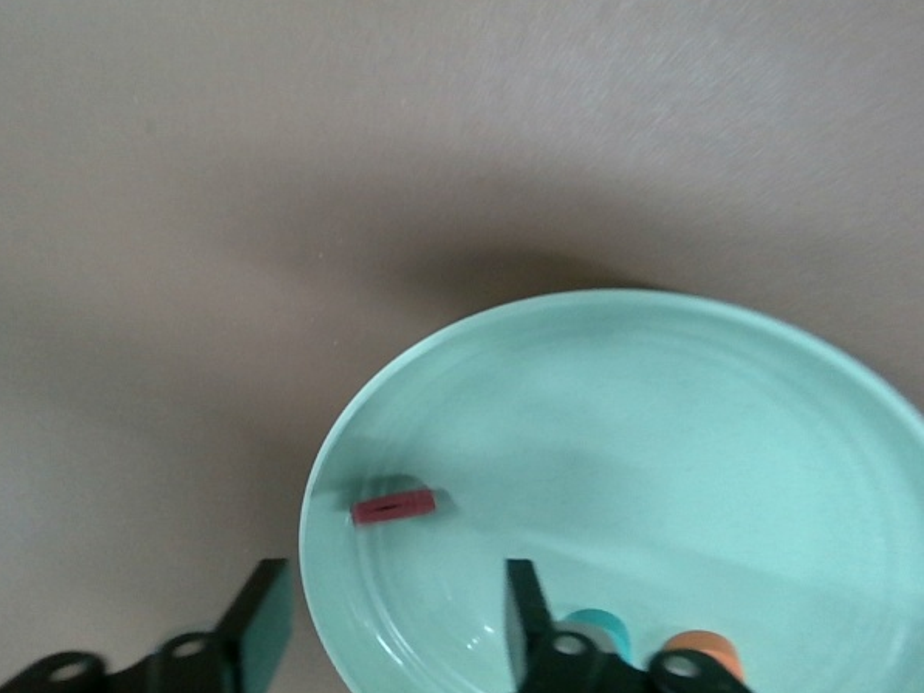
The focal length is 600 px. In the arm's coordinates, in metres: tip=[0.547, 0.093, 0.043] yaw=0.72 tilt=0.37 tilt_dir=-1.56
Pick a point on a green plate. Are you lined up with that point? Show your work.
Green plate: pixel (695, 466)
Spot straight below the gripper: (430, 507)
Gap right in the image ≈ 0.081 m
Gap up in the image ≈ 0.022 m
Image right, in the arm's axes = (cos(yaw), sin(yaw)) = (cos(0.72), sin(0.72)) = (0.752, 0.659)
Image up, in the arm's axes = (-sin(yaw), cos(yaw)) = (-0.659, 0.752)
Move = gap right × image right + gap up × image up = 0.081 × (0.752, 0.659) + 0.022 × (-0.659, 0.752) = (0.046, 0.070) m
Goal = tip + move = (0.547, 0.093) + (0.046, 0.070) = (0.593, 0.163) m
Distance to move = √(0.046² + 0.070²) = 0.084 m
Lined up (within 0.02 m)? 0.084 ≥ 0.02, so no
